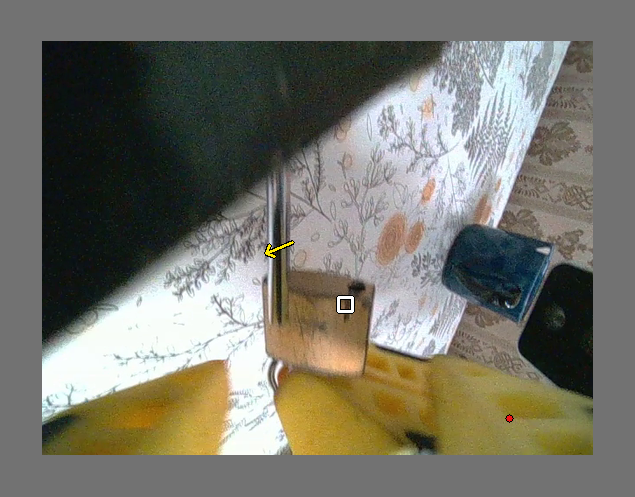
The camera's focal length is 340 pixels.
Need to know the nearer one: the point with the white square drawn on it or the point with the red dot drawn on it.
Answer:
point with the red dot drawn on it
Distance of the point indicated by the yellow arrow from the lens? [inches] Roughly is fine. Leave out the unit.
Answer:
6
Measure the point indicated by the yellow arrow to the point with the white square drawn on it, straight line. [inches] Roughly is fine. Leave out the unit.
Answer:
3
